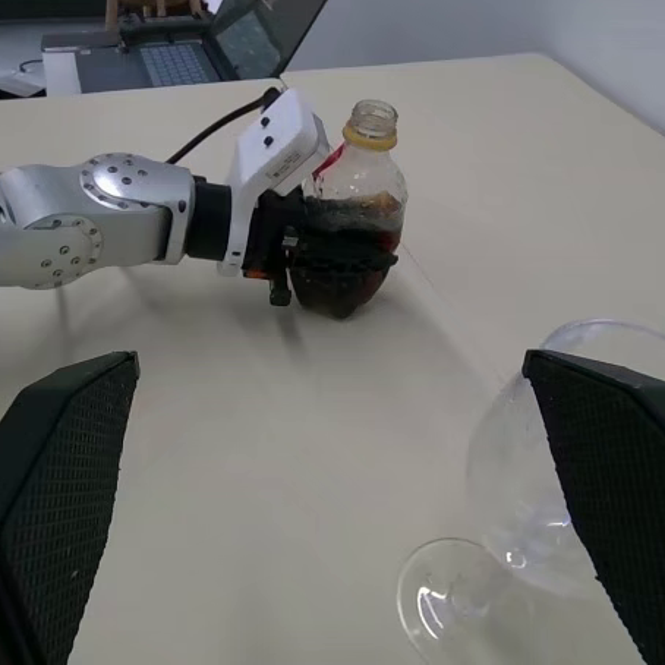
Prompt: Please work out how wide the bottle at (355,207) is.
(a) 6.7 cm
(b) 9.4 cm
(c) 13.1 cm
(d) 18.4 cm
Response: a

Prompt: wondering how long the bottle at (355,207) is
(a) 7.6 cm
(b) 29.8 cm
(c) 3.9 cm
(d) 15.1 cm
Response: d

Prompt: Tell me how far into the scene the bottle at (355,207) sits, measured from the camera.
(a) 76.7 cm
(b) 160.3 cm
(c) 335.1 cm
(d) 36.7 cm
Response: d

